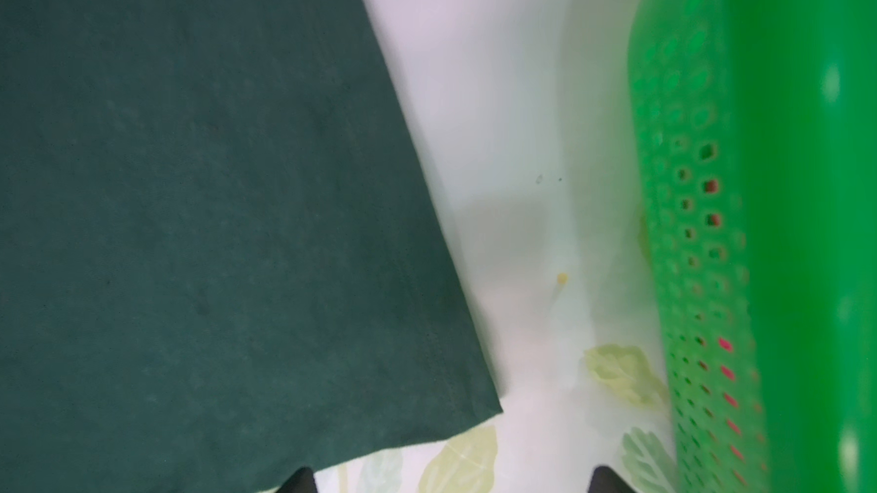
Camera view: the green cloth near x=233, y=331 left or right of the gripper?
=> Left.
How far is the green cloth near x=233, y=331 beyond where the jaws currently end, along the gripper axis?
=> 54 millimeters.
